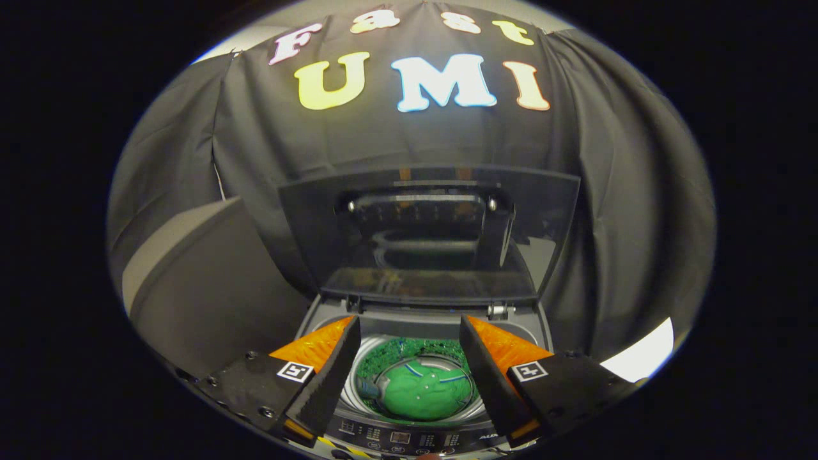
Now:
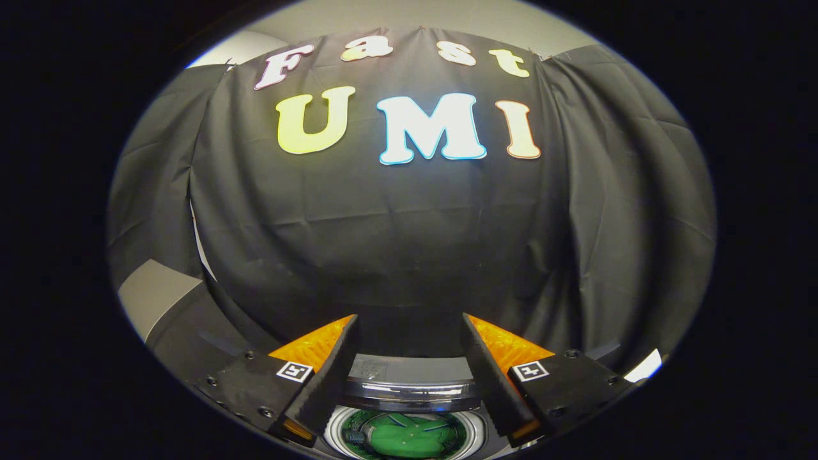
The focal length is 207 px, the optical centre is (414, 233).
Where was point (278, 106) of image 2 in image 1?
[297, 73]
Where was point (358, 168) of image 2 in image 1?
[377, 117]
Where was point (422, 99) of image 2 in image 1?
[432, 59]
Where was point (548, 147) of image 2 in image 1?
[557, 103]
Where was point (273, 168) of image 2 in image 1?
[297, 123]
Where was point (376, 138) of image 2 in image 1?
[393, 91]
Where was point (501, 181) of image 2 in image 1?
[512, 127]
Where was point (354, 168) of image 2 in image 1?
[373, 117]
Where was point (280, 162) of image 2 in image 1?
[303, 118]
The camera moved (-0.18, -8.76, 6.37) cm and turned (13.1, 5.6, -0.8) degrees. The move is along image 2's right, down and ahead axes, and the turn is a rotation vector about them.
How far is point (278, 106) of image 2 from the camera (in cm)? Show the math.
Same point in image 1: (297, 73)
Lens distortion: too large to triangulate
Depth ≈ 50.3 cm
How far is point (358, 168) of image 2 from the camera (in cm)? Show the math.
Same point in image 1: (377, 117)
Lens distortion: too large to triangulate
Depth ≈ 62.9 cm
